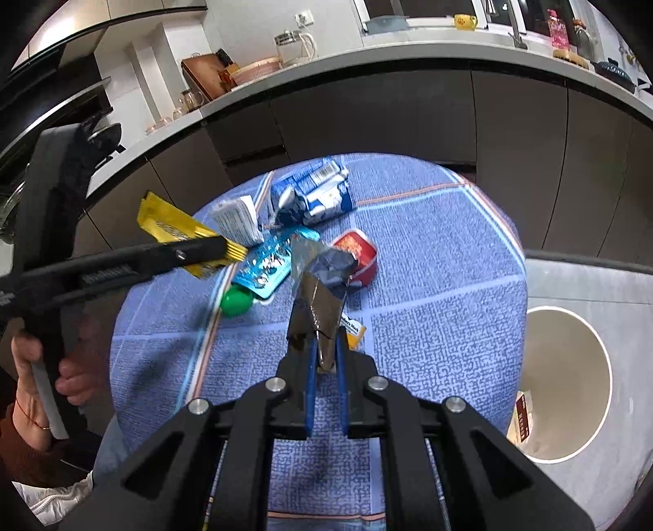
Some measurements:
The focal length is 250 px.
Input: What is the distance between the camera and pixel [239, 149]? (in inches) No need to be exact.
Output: 37 in
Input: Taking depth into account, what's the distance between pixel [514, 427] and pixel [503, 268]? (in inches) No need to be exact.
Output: 11 in
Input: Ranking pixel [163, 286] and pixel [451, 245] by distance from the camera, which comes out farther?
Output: pixel [163, 286]
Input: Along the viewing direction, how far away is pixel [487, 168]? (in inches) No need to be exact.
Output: 25 in
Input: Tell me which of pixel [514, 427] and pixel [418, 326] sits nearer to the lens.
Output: pixel [418, 326]
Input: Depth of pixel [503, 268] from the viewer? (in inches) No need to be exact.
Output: 7 in
